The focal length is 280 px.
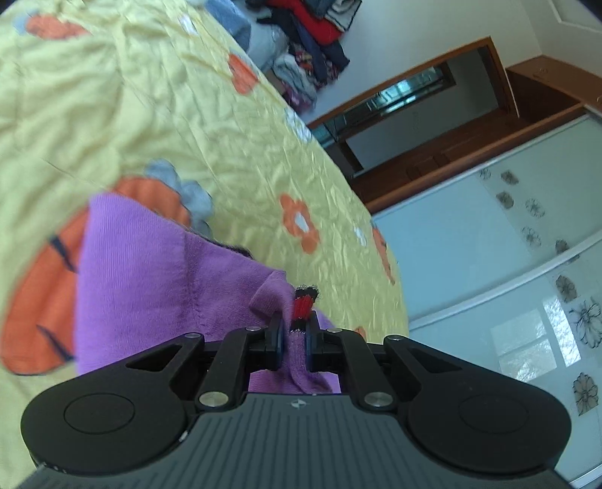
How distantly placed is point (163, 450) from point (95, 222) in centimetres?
16.2

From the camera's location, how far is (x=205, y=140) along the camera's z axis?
29.6 centimetres

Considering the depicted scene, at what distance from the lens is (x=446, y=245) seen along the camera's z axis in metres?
1.12

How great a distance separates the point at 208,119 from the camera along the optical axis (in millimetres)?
318

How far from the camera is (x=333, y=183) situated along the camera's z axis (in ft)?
2.08

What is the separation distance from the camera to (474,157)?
1.26 metres

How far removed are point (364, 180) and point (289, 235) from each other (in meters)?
2.47

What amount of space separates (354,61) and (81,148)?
232.1 centimetres

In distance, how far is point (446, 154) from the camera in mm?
2106

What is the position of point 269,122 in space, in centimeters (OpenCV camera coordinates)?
(-5.3, -24.1, 47.8)

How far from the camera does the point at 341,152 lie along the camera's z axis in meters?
3.76

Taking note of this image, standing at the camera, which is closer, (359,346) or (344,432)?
(344,432)

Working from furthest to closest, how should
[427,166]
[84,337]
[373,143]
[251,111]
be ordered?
[373,143] → [427,166] → [251,111] → [84,337]

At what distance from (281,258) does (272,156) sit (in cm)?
18.6

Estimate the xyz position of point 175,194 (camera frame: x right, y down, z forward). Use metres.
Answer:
(-0.109, -0.052, 0.231)

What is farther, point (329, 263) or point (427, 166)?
point (427, 166)

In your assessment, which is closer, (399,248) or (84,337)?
(84,337)

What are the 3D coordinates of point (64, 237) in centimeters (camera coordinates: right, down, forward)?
(-14.9, -1.0, 13.4)

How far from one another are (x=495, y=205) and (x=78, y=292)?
141.7 centimetres

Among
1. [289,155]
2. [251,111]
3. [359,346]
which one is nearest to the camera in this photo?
[359,346]

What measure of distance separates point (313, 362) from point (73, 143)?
0.725 ft

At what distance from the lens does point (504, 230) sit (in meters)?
0.95

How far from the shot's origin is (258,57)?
55.60 inches
